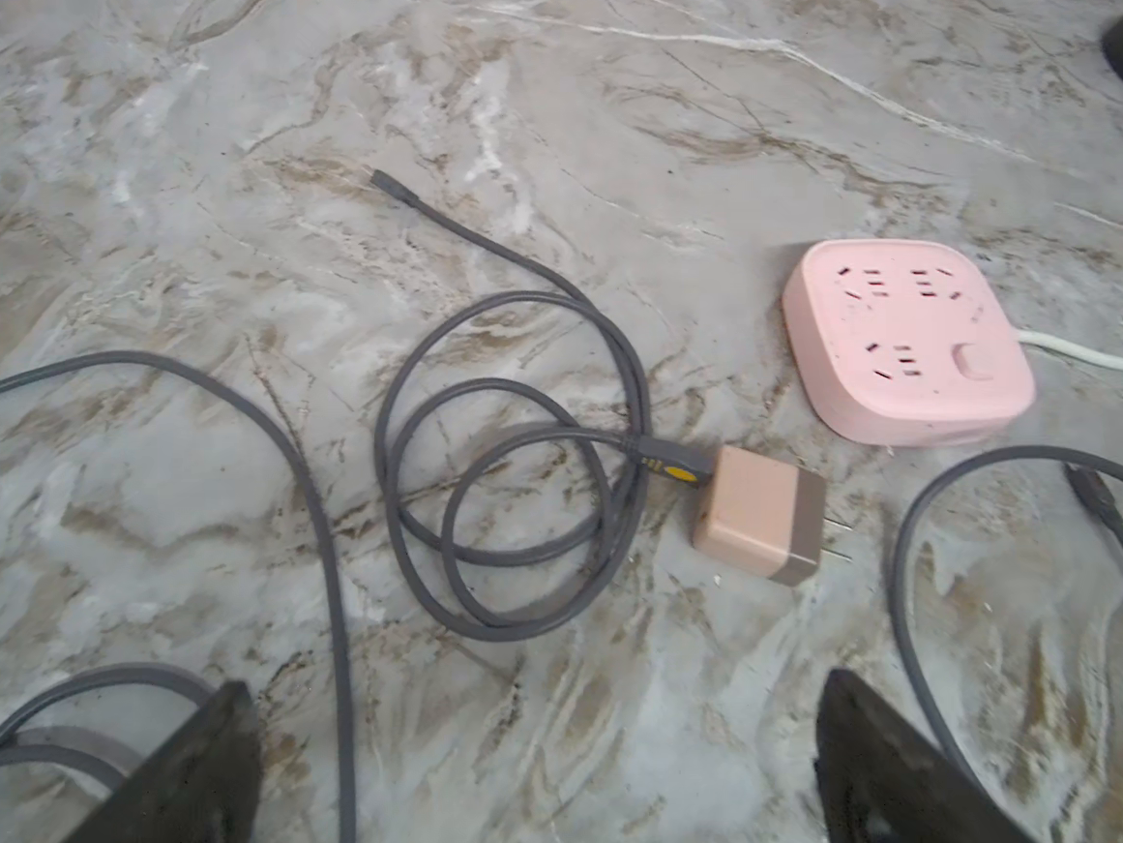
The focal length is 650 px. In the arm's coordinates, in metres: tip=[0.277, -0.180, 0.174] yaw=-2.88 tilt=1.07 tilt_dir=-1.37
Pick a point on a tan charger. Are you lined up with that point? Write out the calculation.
Tan charger: pixel (757, 526)
Spot straight below the gripper: (486, 773)
Error right in the image: about 0.103 m
Error up in the image: about 0.075 m
Image right, in the arm's axes = (cos(yaw), sin(yaw)) = (cos(-2.88), sin(-2.88)) = (-0.966, -0.259)
Image up, in the arm's axes = (-sin(yaw), cos(yaw)) = (0.259, -0.966)
Move = error right * image right + error up * image up = 0.103 * (-0.966, -0.259) + 0.075 * (0.259, -0.966) = (-0.080, -0.099) m
Target = tip + move = (0.277, -0.180) + (-0.080, -0.099) = (0.197, -0.279) m
Distance to move = sqrt((-0.080)^2 + (-0.099)^2) = 0.127 m
Lined up (within 0.02 m)? 0.127 >= 0.02, so no
